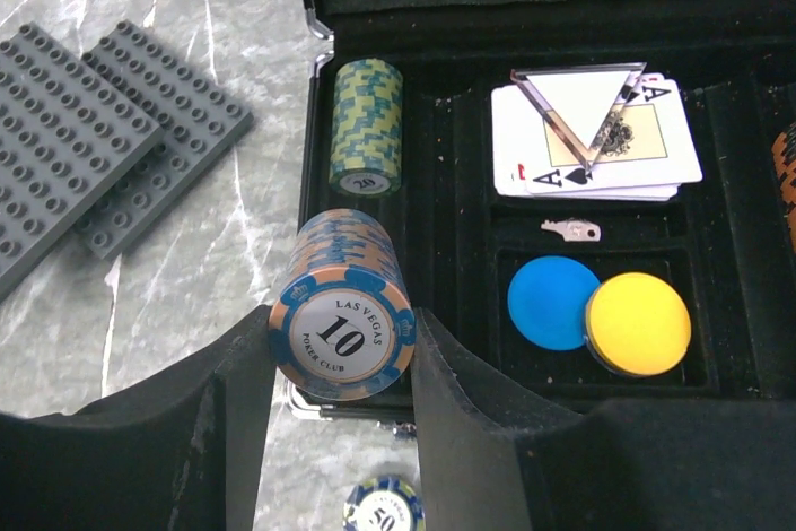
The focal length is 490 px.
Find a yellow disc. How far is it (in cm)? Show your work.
Pixel: (637, 315)
Edges: (586, 324), (690, 324)
Apparent size = 690 - 586 = 104 px
Real size ≈ 5.1 cm
Distance = focal length × real size / apparent size = 490 × 5.1 / 104 = 24.0 cm
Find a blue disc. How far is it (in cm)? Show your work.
Pixel: (554, 283)
Edges: (539, 346), (561, 257)
Apparent size = √((561 - 539)² + (346 - 257)²) = 92 px
Real size ≈ 4.9 cm
Distance = focal length × real size / apparent size = 490 × 4.9 / 92 = 26.1 cm
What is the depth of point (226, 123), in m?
0.310
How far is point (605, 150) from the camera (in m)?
0.259
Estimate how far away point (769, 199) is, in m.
0.249
